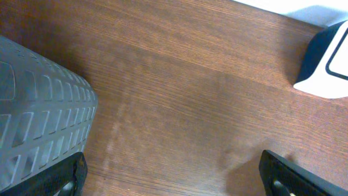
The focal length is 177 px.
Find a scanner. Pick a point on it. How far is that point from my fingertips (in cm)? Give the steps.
Where the fingertips would meet: at (172, 161), depth ≈ 9.5 cm
Scanner: at (326, 60), depth ≈ 29.7 cm
Ahead = object depth - fingertip depth = 29.7 - 9.5 = 20.2 cm
Right of the fingertips ≈ 26.0 cm
Down from the fingertips ≈ -9.9 cm
Total distance = √(ahead² + right² + down²) = √(20.2² + 26.0² + (-9.9)²) = 34.4 cm
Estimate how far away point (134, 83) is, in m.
0.357
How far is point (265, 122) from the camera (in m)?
0.362
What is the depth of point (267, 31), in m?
0.366
